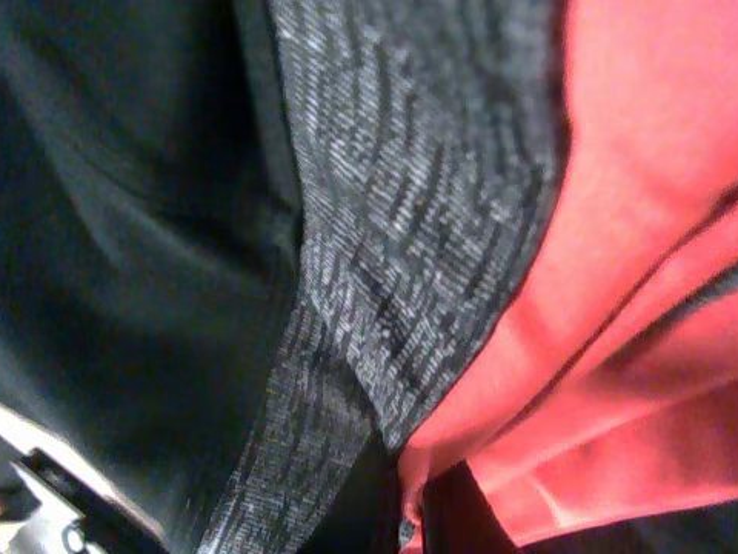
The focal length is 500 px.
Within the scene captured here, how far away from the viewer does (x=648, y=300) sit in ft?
0.240

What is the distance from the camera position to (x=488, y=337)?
0.082 metres

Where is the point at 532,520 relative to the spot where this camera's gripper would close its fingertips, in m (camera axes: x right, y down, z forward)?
(0.026, 0.015, 0.004)

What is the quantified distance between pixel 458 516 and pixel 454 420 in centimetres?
2.3

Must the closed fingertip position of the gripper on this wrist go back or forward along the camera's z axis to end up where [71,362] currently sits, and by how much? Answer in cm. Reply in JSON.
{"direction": "forward", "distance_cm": 4.9}

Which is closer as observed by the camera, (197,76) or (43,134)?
(197,76)

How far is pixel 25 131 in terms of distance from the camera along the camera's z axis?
12.9 centimetres

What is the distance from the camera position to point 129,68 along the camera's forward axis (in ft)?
0.351

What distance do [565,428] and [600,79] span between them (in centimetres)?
6.1

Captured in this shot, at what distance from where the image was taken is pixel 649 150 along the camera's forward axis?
0.063m

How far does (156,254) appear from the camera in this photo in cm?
12.4

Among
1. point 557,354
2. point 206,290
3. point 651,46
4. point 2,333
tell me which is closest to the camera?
point 651,46

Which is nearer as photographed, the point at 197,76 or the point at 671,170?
the point at 671,170

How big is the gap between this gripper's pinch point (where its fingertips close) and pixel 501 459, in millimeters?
18

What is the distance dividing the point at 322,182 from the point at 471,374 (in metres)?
0.043

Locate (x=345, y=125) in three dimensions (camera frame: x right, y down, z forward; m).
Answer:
(-0.004, -0.025, 0.082)

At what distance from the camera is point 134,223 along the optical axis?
0.124 meters

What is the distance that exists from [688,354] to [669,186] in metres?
0.030

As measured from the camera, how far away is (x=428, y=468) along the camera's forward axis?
75 mm

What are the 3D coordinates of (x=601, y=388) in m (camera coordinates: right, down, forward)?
(0.041, 0.020, 0.084)

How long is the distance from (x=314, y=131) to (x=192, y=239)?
4.6 centimetres

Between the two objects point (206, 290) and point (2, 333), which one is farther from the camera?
point (2, 333)

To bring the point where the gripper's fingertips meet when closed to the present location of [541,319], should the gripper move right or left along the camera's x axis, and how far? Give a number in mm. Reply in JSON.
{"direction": "right", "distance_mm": 21}

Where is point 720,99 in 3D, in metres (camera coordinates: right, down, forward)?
(0.043, -0.022, 0.057)

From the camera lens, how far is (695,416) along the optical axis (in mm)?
82

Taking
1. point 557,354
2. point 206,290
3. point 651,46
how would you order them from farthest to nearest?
point 206,290 > point 557,354 > point 651,46
